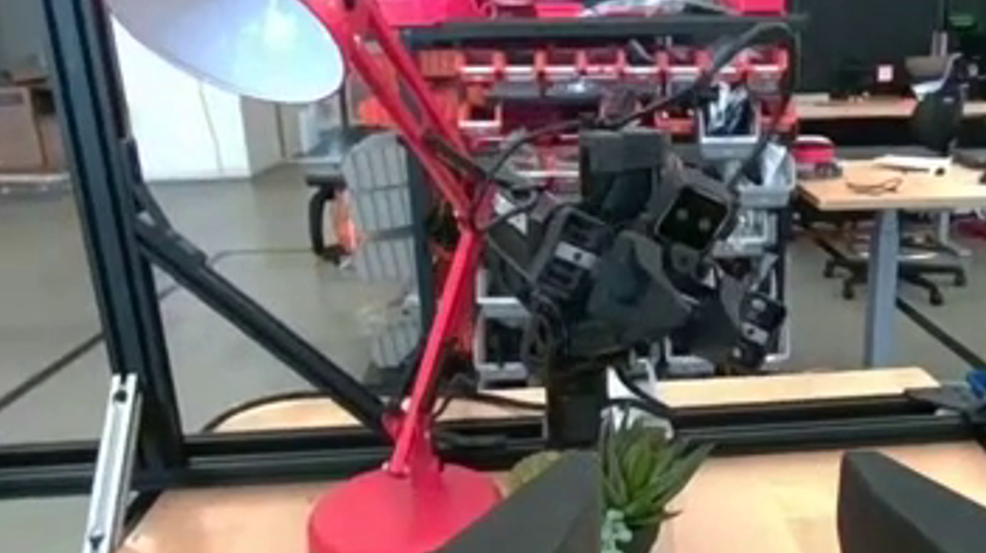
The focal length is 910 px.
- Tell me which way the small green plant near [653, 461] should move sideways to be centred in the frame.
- left
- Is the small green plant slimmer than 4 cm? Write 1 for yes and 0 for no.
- 0
